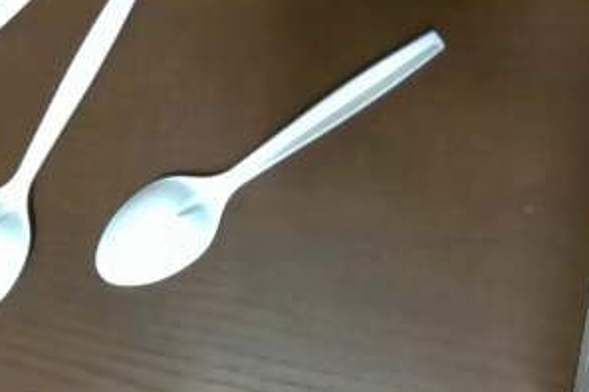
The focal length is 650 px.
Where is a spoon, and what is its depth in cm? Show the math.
Location: (159, 232)
Edges: (98, 272), (441, 44)
Size in the image = √((441 − 98)² + (272 − 44)²) = 412 px
Physical size ≈ 16.9 cm
Depth = focal length × physical size / size in the image = 650 × 16.9 / 412 = 26.7 cm
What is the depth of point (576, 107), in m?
0.25
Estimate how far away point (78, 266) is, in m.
0.28
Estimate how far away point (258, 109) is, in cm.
26.6
